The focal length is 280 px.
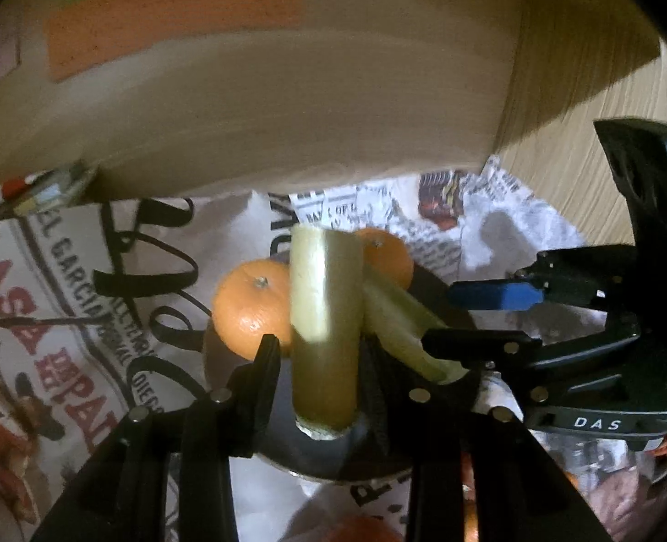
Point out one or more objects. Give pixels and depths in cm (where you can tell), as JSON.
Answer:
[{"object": "dark round plate", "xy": [321, 455], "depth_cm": 13.3}, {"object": "cane", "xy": [326, 326], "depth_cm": 12.1}, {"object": "orange note", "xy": [161, 24]}, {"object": "wooden back wall", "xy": [275, 112], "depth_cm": 21.1}]

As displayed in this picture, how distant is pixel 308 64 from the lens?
19.1cm

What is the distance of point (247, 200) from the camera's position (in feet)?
0.714

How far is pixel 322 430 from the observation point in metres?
0.125

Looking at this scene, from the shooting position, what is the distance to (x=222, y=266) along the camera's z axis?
0.213m

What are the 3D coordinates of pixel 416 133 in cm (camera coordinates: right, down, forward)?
(9.9, -16.1, 29.3)

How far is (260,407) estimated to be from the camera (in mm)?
77

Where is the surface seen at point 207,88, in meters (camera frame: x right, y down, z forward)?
(-0.096, -0.142, 0.169)

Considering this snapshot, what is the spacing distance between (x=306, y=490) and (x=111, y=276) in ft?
0.554

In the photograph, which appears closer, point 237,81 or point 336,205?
point 237,81

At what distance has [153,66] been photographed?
132mm

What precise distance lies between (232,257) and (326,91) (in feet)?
0.556

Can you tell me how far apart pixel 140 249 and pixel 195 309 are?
0.070m

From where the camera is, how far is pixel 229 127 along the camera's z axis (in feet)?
0.661

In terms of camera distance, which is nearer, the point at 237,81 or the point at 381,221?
the point at 237,81

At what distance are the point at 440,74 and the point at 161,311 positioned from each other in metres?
0.358

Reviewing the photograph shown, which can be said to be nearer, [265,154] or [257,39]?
[257,39]

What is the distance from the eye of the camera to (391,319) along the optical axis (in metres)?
0.150
